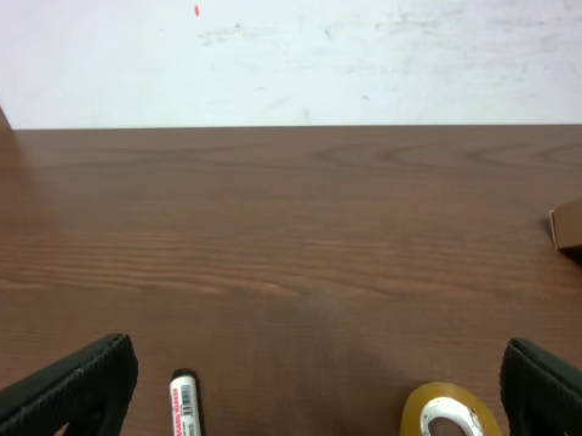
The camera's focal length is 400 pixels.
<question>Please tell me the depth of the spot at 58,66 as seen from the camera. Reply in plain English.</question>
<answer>The spot at 58,66 sits 60.4cm from the camera.</answer>
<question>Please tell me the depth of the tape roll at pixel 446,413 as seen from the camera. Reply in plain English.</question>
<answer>The tape roll at pixel 446,413 sits 22.2cm from the camera.</answer>
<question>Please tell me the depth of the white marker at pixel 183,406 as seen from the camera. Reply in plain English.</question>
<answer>The white marker at pixel 183,406 sits 24.4cm from the camera.</answer>
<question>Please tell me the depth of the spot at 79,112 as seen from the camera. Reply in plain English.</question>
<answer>The spot at 79,112 sits 64.6cm from the camera.</answer>
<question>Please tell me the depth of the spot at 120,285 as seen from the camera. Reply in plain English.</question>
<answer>The spot at 120,285 sits 35.9cm from the camera.</answer>
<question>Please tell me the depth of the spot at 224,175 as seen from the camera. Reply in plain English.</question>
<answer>The spot at 224,175 sits 51.0cm from the camera.</answer>
